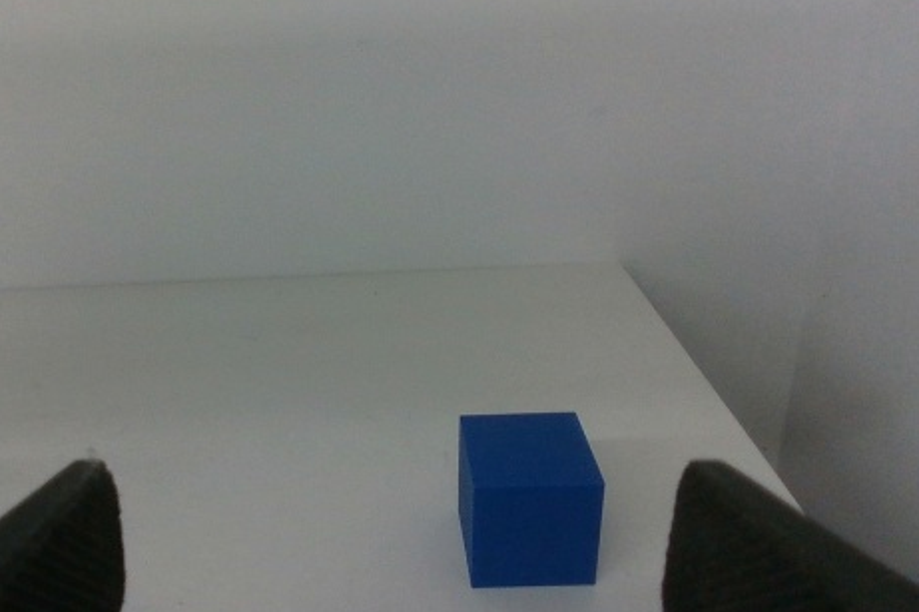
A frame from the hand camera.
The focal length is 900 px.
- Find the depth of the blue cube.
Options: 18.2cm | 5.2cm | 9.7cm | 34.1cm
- 34.1cm
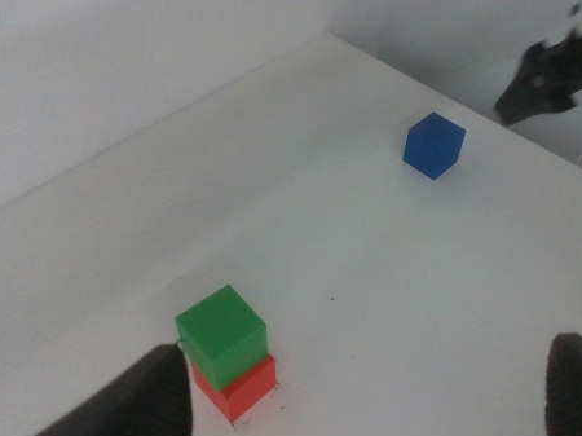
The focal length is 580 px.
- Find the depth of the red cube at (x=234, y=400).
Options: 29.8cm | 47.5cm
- 47.5cm
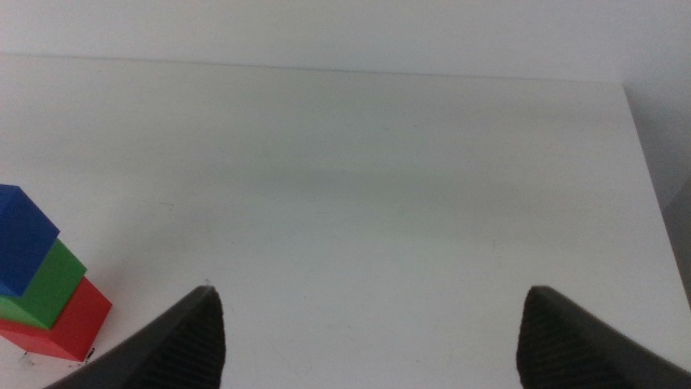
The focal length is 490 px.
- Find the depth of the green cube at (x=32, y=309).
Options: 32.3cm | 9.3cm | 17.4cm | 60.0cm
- 32.3cm
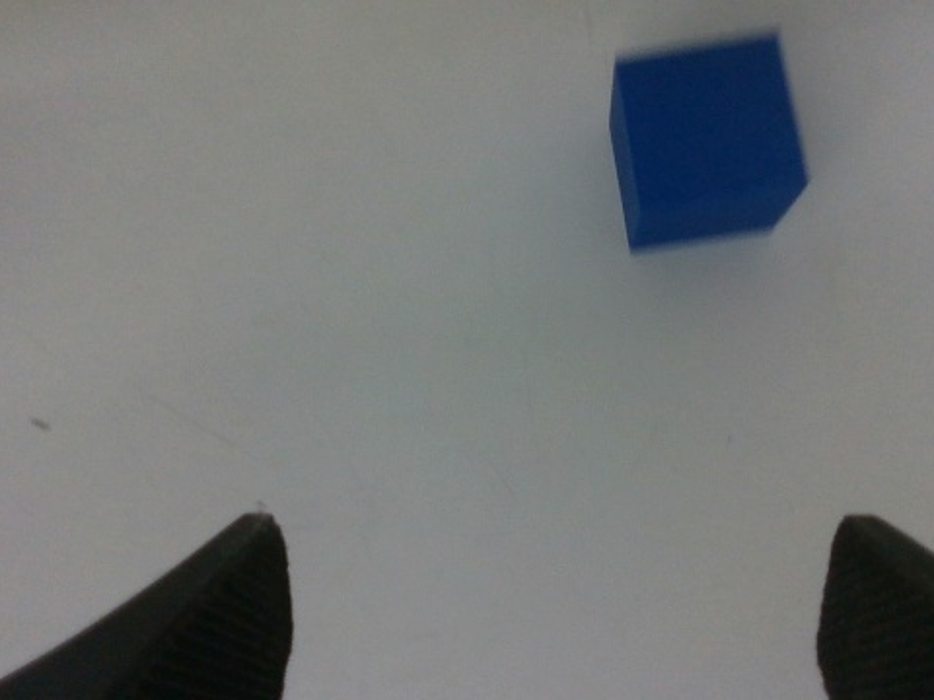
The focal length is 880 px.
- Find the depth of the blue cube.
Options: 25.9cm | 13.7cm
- 25.9cm
